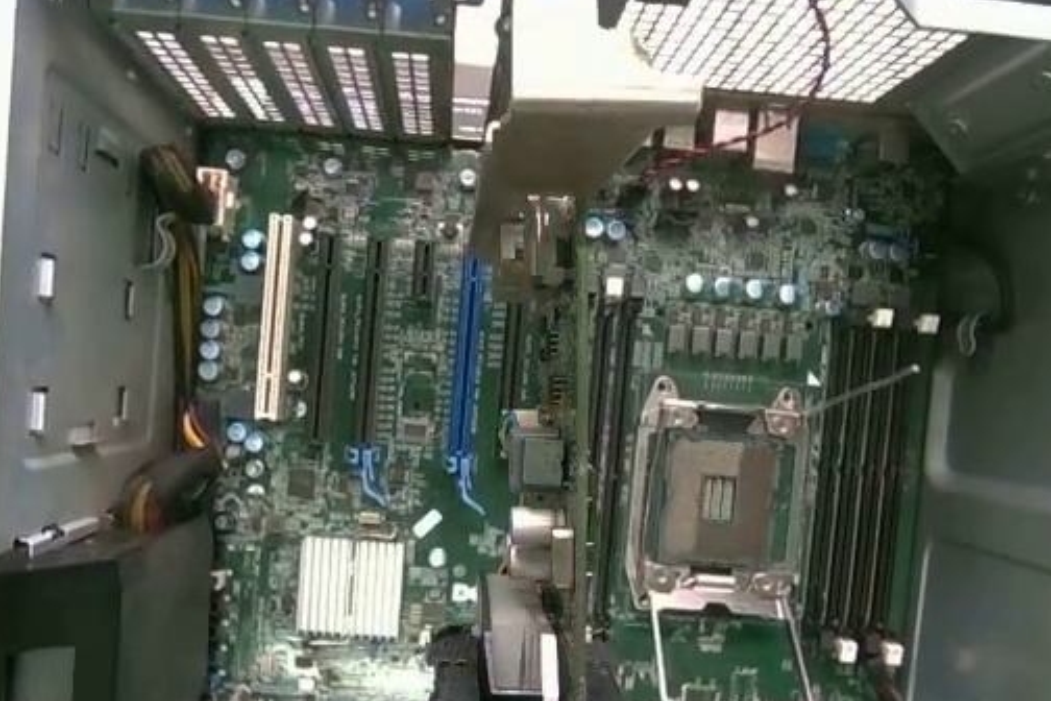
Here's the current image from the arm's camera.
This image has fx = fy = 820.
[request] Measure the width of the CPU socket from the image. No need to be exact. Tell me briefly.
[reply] The CPU socket measures 8 centimetres across.
